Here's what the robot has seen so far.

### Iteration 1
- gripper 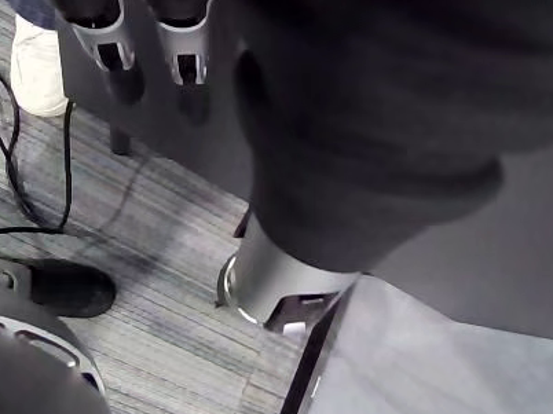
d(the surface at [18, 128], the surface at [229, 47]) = 44.7 centimetres.

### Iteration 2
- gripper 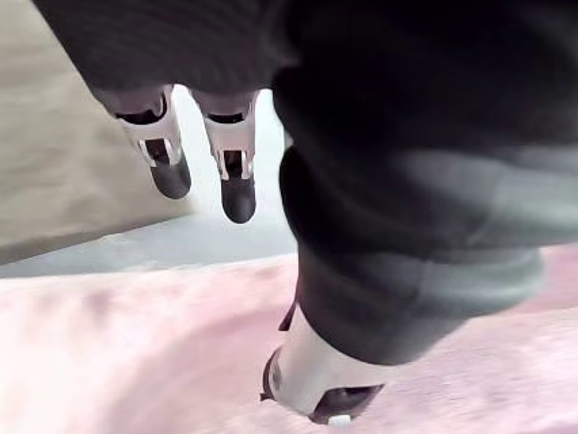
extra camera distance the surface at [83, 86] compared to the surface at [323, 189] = 12.7 centimetres.
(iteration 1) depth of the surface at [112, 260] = 60.0 centimetres.

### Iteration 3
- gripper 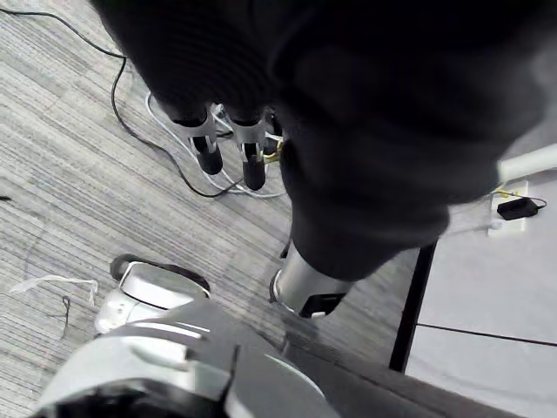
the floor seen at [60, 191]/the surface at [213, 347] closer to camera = The surface at [213, 347].

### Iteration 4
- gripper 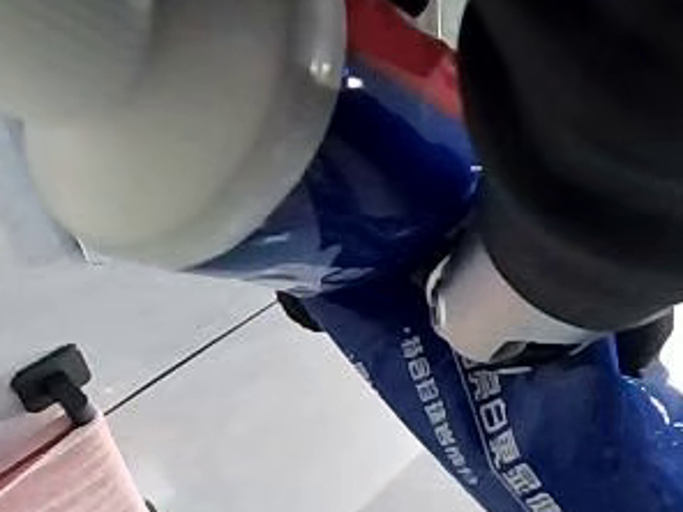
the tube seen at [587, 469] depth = 10.1 centimetres.
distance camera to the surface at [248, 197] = 8.1 centimetres.

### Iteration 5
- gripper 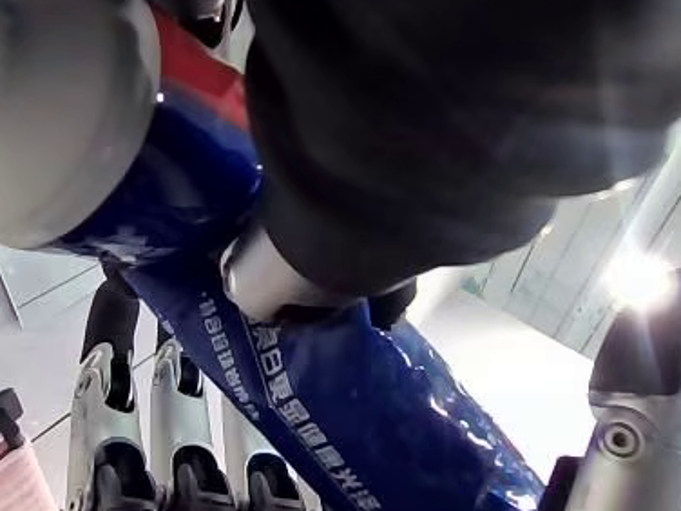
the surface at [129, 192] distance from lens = 8.1 centimetres.
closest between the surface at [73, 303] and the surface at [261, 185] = The surface at [261, 185].
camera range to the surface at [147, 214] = 8.6 centimetres.
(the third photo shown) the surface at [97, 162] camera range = 59.8 centimetres.
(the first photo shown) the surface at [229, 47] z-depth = 23.9 centimetres.
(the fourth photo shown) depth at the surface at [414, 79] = 8.6 centimetres.
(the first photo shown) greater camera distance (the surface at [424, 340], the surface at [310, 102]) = The surface at [424, 340].
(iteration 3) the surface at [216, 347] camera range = 13.6 centimetres.
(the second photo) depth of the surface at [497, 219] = 5.8 centimetres.
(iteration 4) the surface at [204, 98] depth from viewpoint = 7.8 centimetres.
